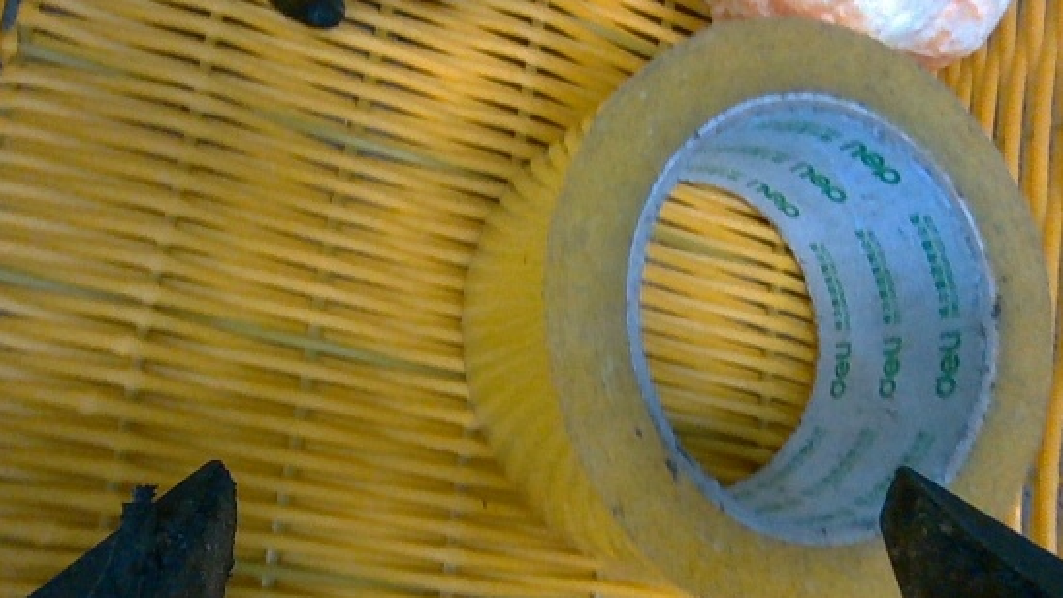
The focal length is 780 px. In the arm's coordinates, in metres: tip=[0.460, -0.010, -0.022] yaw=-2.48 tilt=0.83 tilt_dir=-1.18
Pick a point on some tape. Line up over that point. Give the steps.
Tape: at (895, 204)
Going straight down, the gripper lands at: (434, 515)
Offset right in the image: about 0.083 m
Offset up in the image: about 0.063 m
Image right, in the arm's axes = (cos(yaw), sin(yaw)) = (cos(-2.48), sin(-2.48)) = (-0.789, -0.614)
Image up, in the arm's axes = (-sin(yaw), cos(yaw)) = (0.614, -0.789)
Move = offset right * image right + offset up * image up = 0.083 * (-0.789, -0.614) + 0.063 * (0.614, -0.789) = (-0.027, -0.101) m
Target = tip + move = (0.460, -0.010) + (-0.027, -0.101) = (0.433, -0.111) m
Length of the move = sqrt((-0.027)^2 + (-0.101)^2) = 0.105 m
Lined up to begin with (within 0.02 m)? 0.105 >= 0.02, so no
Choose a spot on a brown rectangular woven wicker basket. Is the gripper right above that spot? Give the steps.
Brown rectangular woven wicker basket: at (175, 222)
Going straight down, the gripper lands at: (434, 515)
Offset right in the image: about -0.056 m
Offset up in the image: about 0.053 m
Image right, in the arm's axes = (cos(yaw), sin(yaw)) = (cos(-2.48), sin(-2.48)) = (-0.789, -0.614)
Image up, in the arm's axes = (-sin(yaw), cos(yaw)) = (0.614, -0.789)
Move = offset right * image right + offset up * image up = -0.056 * (-0.789, -0.614) + 0.053 * (0.614, -0.789) = (0.077, -0.007) m
Target = tip + move = (0.460, -0.010) + (0.077, -0.007) = (0.537, -0.017) m
Length of the move = sqrt(0.077^2 + (-0.007)^2) = 0.077 m
Lined up (within 0.02 m)? 0.077 >= 0.02, so no
